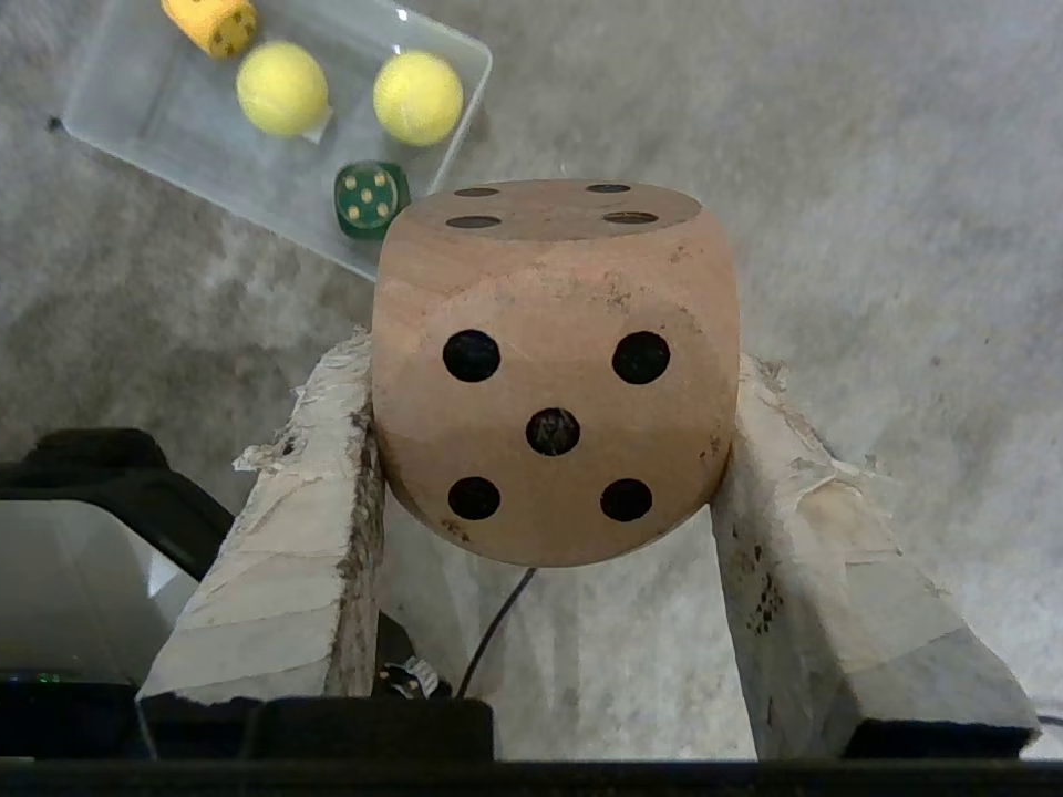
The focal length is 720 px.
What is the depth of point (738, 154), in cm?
55.2
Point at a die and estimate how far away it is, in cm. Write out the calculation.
Location: (369, 189)
Endpoints: (371, 161), (371, 239)
Size in the image = 239 - 161 = 78 px
Actual size ≈ 5.6 cm
Distance from the camera = focal length · actual size / size in the image = 720 · 5.6 / 78 = 51.7 cm
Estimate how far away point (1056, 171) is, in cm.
54.2
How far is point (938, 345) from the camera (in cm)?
56.2
